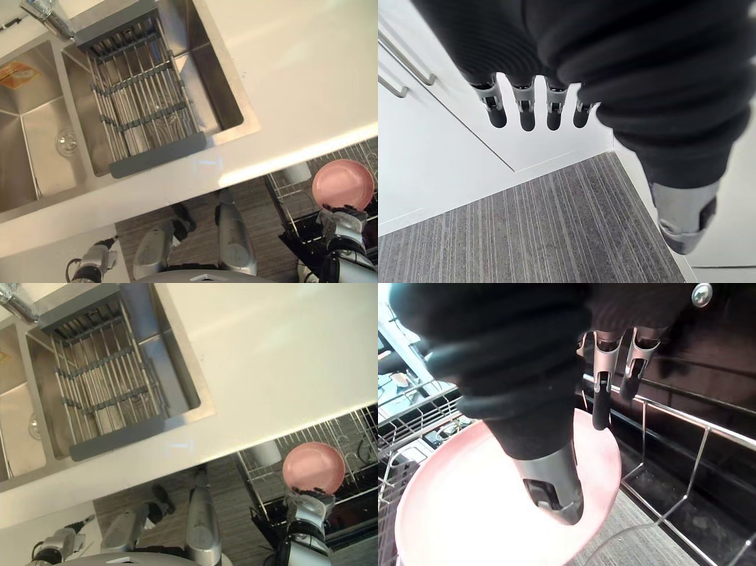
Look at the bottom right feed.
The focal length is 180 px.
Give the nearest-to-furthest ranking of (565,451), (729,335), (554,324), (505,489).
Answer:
(554,324)
(565,451)
(729,335)
(505,489)

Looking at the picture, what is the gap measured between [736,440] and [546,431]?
0.138m

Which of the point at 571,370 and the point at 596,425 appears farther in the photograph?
the point at 596,425

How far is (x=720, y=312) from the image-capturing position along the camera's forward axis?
11.9 centimetres

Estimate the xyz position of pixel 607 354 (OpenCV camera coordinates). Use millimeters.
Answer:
(32, -55, 126)

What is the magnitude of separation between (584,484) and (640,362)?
107mm

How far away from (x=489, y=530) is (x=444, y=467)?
9.8cm

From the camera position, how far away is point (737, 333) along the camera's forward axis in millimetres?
117

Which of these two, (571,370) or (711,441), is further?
(711,441)

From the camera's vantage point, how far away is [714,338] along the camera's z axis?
0.129 metres

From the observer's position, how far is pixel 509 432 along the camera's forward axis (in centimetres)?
6.4

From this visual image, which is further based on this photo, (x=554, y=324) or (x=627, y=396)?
(x=627, y=396)

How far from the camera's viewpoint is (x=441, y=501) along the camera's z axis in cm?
18.1

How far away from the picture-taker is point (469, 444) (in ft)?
0.761

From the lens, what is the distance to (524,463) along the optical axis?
0.236 ft

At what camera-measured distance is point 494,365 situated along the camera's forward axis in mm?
50

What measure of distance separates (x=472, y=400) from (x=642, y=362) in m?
0.125

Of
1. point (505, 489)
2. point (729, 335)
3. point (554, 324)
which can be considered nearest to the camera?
point (554, 324)

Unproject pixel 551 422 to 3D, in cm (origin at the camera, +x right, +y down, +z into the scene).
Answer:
(-0.4, -0.3, 6.5)

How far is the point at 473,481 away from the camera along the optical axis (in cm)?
20.6

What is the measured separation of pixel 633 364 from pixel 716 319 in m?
0.062

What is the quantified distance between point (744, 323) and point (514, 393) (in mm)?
156

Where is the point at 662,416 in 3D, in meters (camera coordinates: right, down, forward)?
(0.111, -0.018, 0.197)
